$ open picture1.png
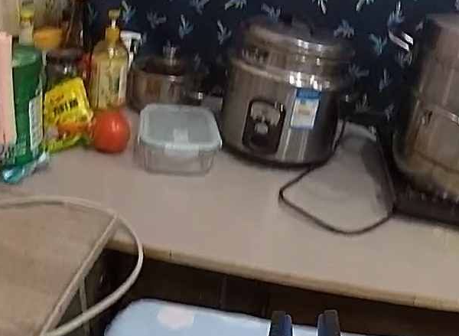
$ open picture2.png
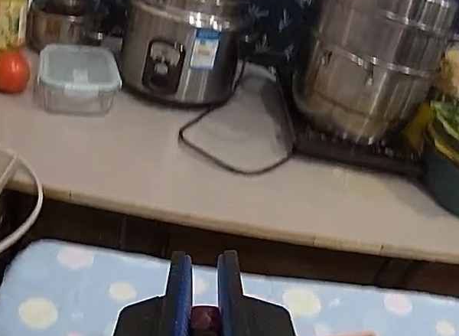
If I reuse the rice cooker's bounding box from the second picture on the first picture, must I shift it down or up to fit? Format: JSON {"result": "down"}
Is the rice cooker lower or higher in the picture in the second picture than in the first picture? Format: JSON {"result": "higher"}
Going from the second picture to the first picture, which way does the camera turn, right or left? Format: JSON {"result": "left"}
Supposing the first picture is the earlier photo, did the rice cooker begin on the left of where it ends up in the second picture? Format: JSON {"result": "no"}
